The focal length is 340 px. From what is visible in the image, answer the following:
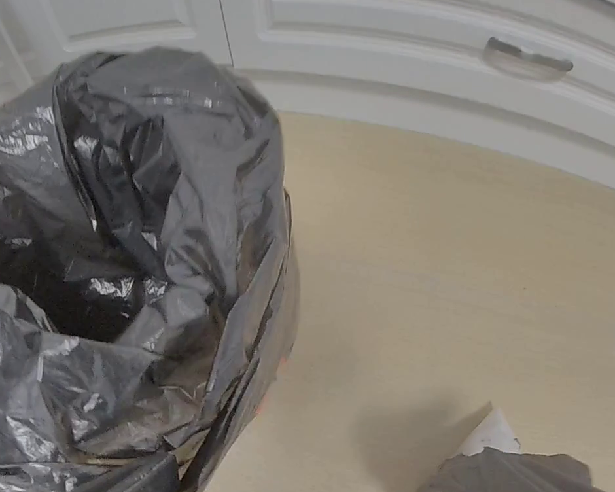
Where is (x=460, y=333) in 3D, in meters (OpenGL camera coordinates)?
(0.160, -0.088, -0.323)

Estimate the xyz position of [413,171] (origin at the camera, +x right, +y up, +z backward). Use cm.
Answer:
(14.7, 10.6, -45.9)

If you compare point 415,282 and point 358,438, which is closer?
point 358,438

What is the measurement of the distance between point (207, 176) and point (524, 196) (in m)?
0.47

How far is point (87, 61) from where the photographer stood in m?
0.16

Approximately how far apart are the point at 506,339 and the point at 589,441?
144 millimetres

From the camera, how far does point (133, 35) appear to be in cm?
47.8

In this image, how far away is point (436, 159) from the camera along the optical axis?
1.544 feet

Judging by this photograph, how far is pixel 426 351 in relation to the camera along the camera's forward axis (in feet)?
1.03

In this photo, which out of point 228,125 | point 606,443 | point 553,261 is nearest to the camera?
point 228,125

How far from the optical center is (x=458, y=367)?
303 millimetres

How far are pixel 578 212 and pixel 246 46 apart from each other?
0.53m

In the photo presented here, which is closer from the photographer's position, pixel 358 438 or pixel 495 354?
pixel 358 438

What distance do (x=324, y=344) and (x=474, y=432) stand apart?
6.45 inches

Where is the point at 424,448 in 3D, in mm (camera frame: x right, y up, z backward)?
(106, -181, -262)

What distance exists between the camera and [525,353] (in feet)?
1.00

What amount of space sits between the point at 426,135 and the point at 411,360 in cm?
35.3

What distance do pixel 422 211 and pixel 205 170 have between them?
14.13 inches

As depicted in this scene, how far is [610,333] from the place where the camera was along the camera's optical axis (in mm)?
305

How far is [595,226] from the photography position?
394 mm

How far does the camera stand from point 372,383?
0.988 ft

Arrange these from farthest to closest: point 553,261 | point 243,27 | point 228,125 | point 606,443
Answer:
1. point 243,27
2. point 553,261
3. point 606,443
4. point 228,125

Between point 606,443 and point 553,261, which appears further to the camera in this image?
point 553,261
